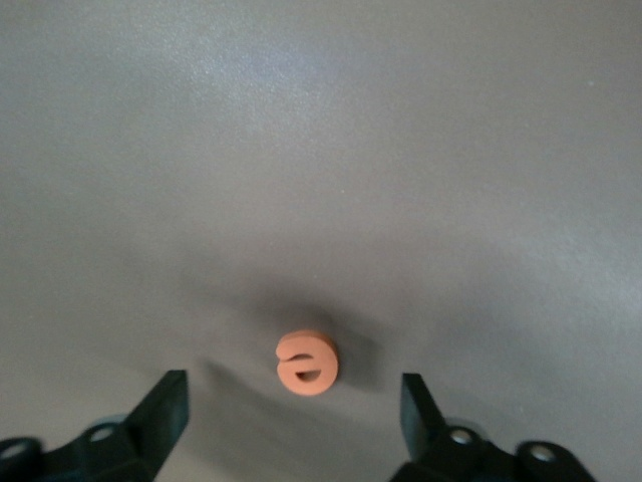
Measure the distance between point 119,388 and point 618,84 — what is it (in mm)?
240

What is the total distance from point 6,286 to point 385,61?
0.614 ft

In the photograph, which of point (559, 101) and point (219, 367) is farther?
point (219, 367)

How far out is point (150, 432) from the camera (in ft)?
0.388

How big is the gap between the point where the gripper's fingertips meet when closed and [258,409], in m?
0.023

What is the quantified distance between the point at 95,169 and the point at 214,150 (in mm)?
51

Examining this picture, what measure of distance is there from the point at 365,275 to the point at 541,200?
0.076 meters

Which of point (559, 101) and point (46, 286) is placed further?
point (46, 286)

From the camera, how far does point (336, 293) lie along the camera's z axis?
0.161 m

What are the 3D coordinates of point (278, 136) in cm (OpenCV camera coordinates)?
(-1.8, -4.2, 15.5)

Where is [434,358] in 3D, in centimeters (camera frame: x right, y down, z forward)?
(4.7, 4.9, 16.3)

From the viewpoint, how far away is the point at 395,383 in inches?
6.50

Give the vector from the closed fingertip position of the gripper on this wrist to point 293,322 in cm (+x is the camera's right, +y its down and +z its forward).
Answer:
(-0.2, -2.6, 0.0)

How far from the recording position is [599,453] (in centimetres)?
16.5

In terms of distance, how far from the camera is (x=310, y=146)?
0.507 feet

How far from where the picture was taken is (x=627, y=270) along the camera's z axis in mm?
154

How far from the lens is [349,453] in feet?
0.559

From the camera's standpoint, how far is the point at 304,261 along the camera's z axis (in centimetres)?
16.1

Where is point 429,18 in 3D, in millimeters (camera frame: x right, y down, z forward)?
(40, -85, 147)

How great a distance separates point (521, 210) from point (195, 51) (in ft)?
0.472

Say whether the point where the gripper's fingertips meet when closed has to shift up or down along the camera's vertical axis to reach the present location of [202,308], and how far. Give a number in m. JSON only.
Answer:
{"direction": "up", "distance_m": 0.032}

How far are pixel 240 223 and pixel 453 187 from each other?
0.286 feet

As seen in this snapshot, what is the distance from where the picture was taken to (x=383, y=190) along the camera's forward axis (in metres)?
0.155

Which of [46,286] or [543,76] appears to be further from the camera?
[46,286]

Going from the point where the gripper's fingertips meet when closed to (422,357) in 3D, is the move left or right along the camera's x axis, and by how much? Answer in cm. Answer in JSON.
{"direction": "right", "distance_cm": 5.3}
